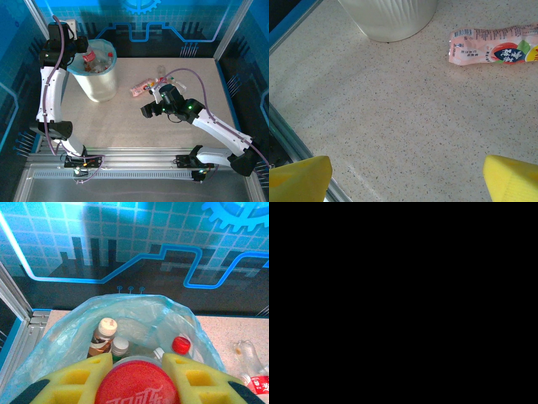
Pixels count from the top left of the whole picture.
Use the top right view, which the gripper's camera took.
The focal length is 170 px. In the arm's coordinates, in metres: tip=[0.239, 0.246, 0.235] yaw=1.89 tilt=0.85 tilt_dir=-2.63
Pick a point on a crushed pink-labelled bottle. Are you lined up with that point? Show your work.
Crushed pink-labelled bottle: pixel (491, 48)
Spot straight below the gripper: (432, 165)
Offset right in the picture ≈ 0.123 m
Offset up in the picture ≈ 0.192 m
Picture right, in the arm's axes = (cos(yaw), sin(yaw)) = (cos(1.89), sin(1.89)) = (-0.314, 0.949)
Picture up, in the arm's axes = (-sin(yaw), cos(yaw)) = (-0.949, -0.314)
Move = offset right · picture right + offset up · picture up = 0.123 · (-0.314, 0.949) + 0.192 · (-0.949, -0.314) = (-0.221, 0.056) m
Goal = tip + move = (0.239, 0.246) + (-0.221, 0.056) = (0.018, 0.302) m
Length of the move = √((-0.221)² + 0.056²) = 0.228 m
Lined up (within 0.02 m)? 0.228 ≥ 0.02, so no
